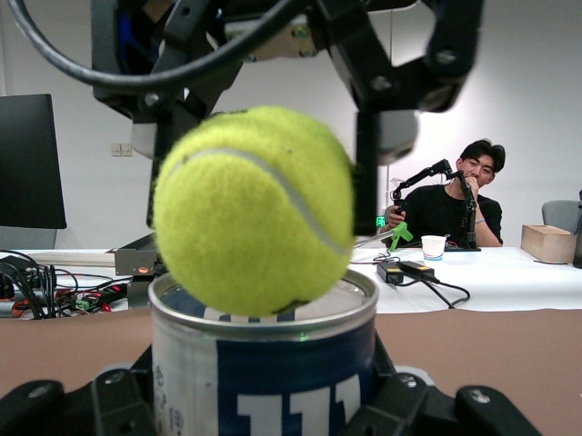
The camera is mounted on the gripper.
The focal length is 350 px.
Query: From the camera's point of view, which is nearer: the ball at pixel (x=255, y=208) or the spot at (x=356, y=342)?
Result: The ball at pixel (x=255, y=208)
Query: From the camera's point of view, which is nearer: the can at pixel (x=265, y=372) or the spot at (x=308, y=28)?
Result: The can at pixel (x=265, y=372)
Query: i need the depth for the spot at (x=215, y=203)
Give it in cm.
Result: 7.9 cm
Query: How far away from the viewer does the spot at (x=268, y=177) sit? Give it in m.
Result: 0.078 m
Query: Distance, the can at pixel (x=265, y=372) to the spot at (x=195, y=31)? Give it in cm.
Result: 11.5 cm
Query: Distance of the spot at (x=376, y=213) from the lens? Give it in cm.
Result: 10.4 cm
